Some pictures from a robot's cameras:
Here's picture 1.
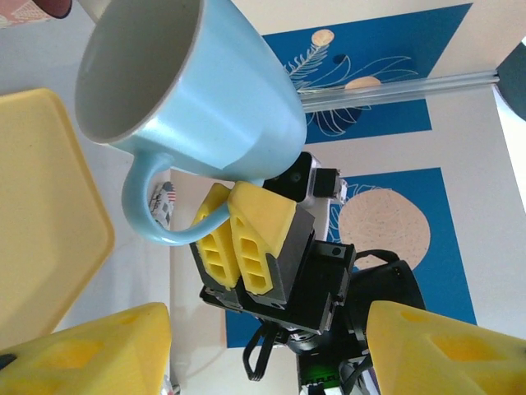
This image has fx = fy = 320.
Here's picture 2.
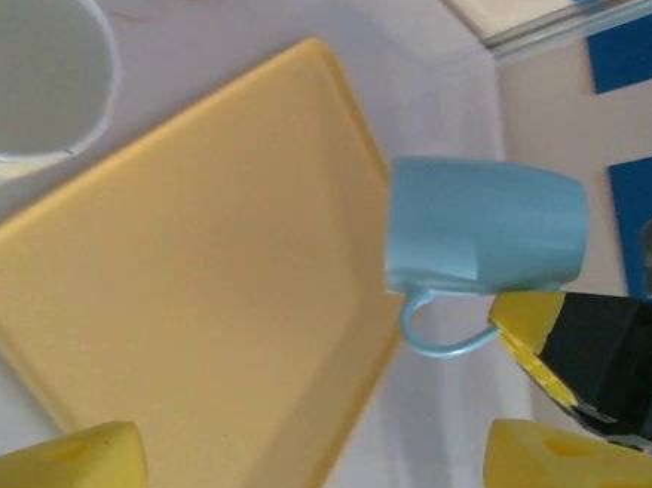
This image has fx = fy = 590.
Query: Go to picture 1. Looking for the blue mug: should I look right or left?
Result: left
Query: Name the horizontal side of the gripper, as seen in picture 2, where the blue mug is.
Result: right
